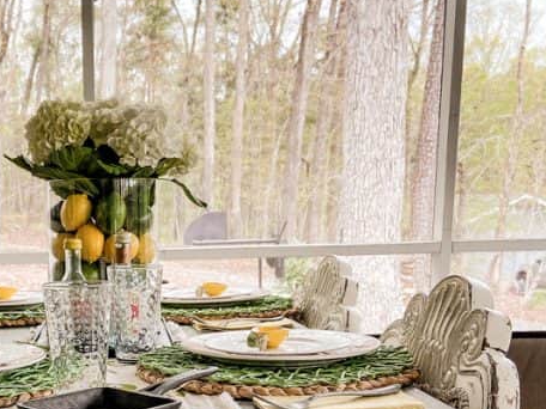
The depth of the white dinner plate at <286, 352> is 1.85 m.
Taking depth into account, the fork at <326, 396> and the clear glass bottle at <78, 321> are 0.45 m apart.
The estimated depth of the clear glass bottle at <78, 321> from the camera is 1.95 m.
Given the fork at <326, 396> and the surface at <60, 304>, the farther one from the lens is the surface at <60, 304>.
By my estimate, the surface at <109, 224> is 2.20 m from the camera.
The camera is separated from the woven rattan placemat at <283, 377> by 1.75 m.
From the lens, the surface at <74, 297> is about 1.94 m away.
The white dinner plate at <286, 352> and the woven rattan placemat at <283, 377> sit about 0.10 m from each other.
